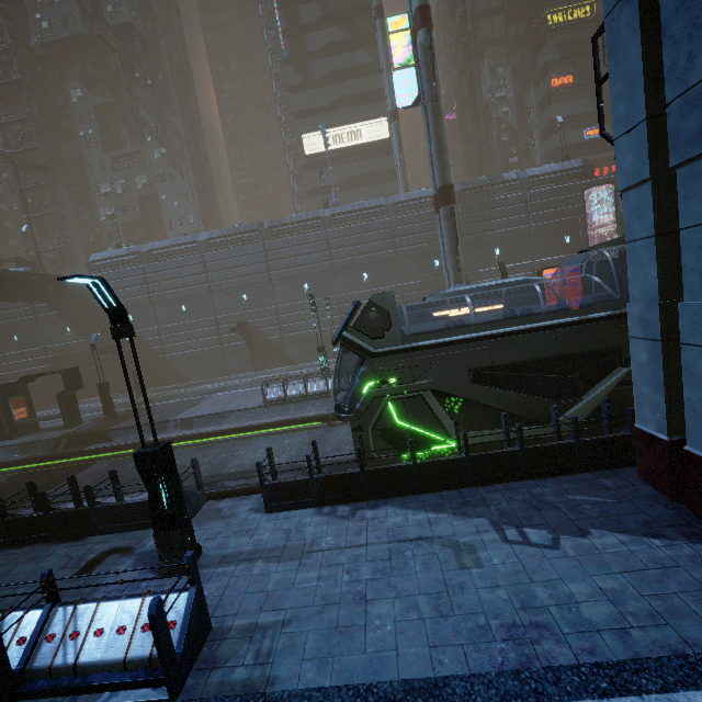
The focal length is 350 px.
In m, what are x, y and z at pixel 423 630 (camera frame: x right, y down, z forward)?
(0.99, 3.78, 4.75)

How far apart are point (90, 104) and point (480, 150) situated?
50.3 meters

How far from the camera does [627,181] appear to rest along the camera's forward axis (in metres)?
6.16

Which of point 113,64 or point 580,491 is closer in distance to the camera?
point 580,491

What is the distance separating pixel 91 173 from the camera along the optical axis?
46844 mm

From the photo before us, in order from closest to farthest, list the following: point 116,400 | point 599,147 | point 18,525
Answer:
point 18,525 → point 116,400 → point 599,147

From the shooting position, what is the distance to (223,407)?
20.8 meters

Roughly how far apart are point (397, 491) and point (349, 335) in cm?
397

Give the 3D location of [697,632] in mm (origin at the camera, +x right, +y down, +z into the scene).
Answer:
(4086, 3322, 4145)

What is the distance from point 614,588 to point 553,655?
1490 millimetres

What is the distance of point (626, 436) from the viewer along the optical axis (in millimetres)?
7676

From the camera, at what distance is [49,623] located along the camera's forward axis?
205 inches

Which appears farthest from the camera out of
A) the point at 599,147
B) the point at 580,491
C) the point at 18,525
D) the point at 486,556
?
the point at 599,147

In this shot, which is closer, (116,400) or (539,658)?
(539,658)

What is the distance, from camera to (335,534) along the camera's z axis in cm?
712

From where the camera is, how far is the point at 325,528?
7395 mm

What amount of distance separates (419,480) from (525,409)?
3502 mm

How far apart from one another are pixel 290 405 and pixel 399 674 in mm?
15644

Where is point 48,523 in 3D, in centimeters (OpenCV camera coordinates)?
(-749, 428, 870)

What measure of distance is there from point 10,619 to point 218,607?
9.95ft

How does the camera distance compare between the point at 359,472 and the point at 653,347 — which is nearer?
the point at 653,347

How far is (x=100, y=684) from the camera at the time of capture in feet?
15.1

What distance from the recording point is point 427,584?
551 cm
